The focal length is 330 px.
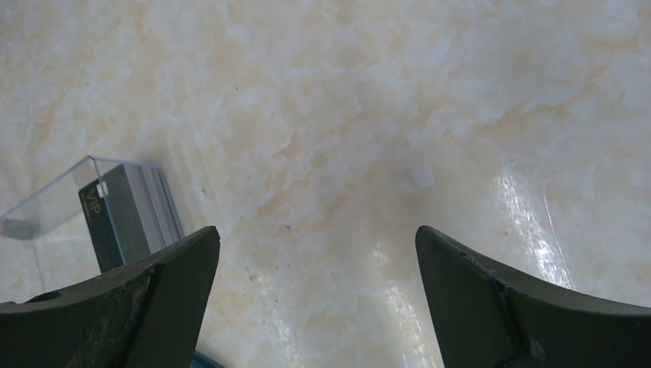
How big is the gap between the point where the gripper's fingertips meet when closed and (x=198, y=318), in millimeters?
58

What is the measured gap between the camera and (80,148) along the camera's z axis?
1.091ft

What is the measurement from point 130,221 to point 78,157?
14.1 cm

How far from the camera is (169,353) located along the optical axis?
3.94 inches

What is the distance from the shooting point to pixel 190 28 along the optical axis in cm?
29.1

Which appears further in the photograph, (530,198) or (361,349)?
(361,349)

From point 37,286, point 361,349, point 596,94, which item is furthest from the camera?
point 37,286

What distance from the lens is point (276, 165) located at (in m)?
0.26

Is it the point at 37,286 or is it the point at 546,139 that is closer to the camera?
the point at 546,139

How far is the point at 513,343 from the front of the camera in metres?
0.07

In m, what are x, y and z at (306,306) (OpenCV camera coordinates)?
(-0.014, 0.089, 0.246)

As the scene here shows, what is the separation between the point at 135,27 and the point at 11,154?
213 millimetres

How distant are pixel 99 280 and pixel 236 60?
0.750 ft

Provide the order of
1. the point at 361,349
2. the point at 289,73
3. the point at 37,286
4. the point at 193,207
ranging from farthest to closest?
the point at 37,286
the point at 193,207
the point at 289,73
the point at 361,349

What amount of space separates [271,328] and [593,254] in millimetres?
218

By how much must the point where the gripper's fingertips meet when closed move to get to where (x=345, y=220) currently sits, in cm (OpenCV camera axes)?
(1.8, 0.4, 8.9)

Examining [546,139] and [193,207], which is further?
[193,207]

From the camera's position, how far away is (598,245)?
0.19 meters

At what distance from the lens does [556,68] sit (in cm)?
19.8

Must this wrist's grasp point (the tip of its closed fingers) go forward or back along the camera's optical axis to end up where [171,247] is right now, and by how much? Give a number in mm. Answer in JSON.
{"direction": "back", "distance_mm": 37}

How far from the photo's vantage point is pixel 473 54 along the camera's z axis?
0.703 ft

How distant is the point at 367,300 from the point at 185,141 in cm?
20.0

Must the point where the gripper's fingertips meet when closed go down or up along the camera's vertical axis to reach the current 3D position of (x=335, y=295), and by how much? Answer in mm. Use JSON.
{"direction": "down", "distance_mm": 58}

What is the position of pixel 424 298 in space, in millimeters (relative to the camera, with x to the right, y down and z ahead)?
(65, 74, 218)

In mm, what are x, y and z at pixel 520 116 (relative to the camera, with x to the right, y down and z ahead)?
(120, -43, 204)

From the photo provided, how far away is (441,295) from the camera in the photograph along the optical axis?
11.7 centimetres

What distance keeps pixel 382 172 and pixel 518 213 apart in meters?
0.09
